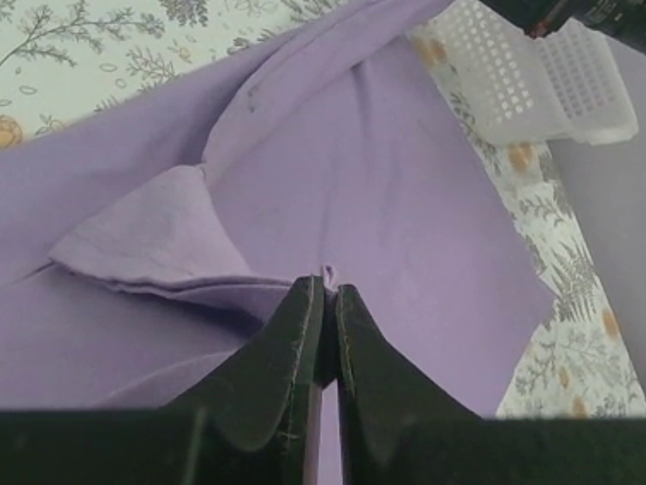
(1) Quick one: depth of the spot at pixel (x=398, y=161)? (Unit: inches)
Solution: 23.1 inches
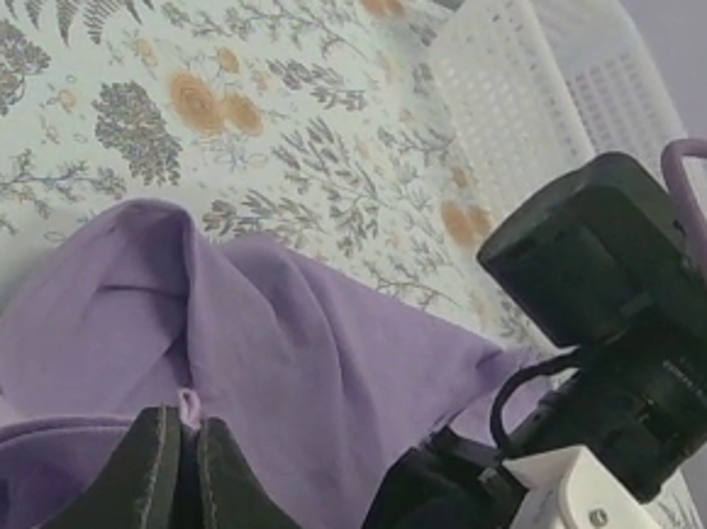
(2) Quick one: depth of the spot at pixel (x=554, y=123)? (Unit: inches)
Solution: 28.6 inches
